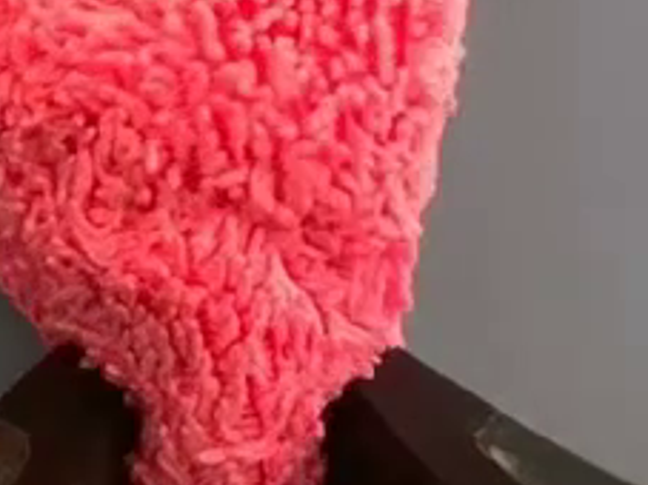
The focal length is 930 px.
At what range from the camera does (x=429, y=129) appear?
0.079 metres

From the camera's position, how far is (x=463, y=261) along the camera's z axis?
0.125 m

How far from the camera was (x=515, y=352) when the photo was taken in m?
0.131

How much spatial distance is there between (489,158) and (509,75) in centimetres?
1.1

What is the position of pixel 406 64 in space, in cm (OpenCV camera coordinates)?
(0.6, -1.4, 7.7)

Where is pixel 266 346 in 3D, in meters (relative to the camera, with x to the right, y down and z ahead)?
(-0.005, 0.008, 0.077)

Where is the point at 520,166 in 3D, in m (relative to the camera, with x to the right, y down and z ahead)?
(0.024, -0.010, 0.124)

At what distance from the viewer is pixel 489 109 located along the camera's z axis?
0.397ft

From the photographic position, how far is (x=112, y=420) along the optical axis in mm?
74

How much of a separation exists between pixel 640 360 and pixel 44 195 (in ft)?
0.309

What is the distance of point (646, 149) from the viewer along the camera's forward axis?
13.0 cm

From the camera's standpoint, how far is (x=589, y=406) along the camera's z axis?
0.138 m

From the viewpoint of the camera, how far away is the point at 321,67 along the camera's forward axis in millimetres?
74

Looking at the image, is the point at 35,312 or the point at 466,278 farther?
the point at 466,278

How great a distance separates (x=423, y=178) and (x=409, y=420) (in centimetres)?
2.0

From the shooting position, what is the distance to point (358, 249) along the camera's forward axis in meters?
0.079

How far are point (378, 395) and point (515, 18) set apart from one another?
5.8 cm

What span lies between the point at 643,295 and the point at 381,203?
0.227 ft

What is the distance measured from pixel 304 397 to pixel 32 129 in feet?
0.103
